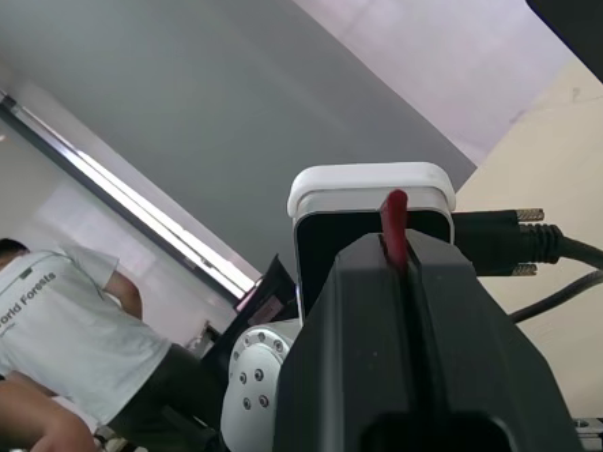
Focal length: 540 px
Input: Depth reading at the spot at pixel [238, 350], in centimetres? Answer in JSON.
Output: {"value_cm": 28.1}
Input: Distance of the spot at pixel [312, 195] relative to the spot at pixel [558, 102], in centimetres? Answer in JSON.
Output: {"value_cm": 55.7}
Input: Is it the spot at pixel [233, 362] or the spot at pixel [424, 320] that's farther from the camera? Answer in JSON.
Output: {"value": "spot at pixel [233, 362]"}
